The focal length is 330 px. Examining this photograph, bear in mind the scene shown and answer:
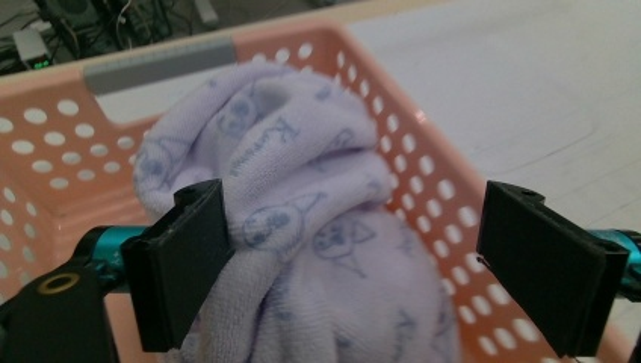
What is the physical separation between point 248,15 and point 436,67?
1.511 meters

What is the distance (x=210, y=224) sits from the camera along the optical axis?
85 mm

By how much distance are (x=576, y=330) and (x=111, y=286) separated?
0.093 meters

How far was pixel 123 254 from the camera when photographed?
0.200 feet

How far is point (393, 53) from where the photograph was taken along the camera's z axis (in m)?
0.330

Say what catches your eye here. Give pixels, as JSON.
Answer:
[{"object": "lilac printed towel", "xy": [303, 227]}]

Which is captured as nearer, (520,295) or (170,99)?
(520,295)

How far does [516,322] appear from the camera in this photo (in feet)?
0.445

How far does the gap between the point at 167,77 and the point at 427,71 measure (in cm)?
23.4

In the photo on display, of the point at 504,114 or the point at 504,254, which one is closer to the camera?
the point at 504,254

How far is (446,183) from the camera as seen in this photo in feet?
0.484

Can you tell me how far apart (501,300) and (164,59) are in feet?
0.665

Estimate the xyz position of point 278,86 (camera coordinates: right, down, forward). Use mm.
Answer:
(-17, -39, 136)

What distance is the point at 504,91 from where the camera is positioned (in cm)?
30.0

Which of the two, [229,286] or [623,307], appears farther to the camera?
[623,307]

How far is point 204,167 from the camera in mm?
140

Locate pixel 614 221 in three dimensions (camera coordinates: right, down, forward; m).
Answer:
(0.200, 0.027, 0.222)

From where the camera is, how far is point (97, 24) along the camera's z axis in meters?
1.232
